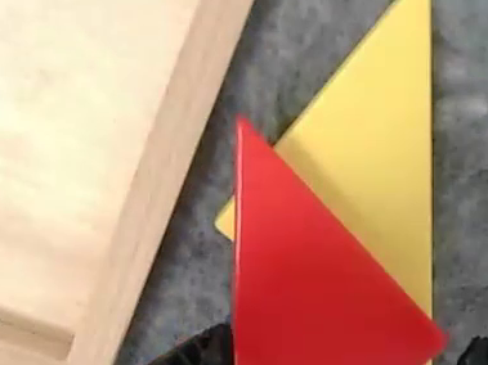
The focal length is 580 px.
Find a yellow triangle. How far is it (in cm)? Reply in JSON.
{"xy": [359, 145], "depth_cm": 13.1}
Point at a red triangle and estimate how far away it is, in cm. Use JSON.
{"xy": [328, 334], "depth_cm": 13.2}
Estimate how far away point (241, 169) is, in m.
0.121
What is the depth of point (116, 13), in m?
0.128
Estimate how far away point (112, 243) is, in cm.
13.3
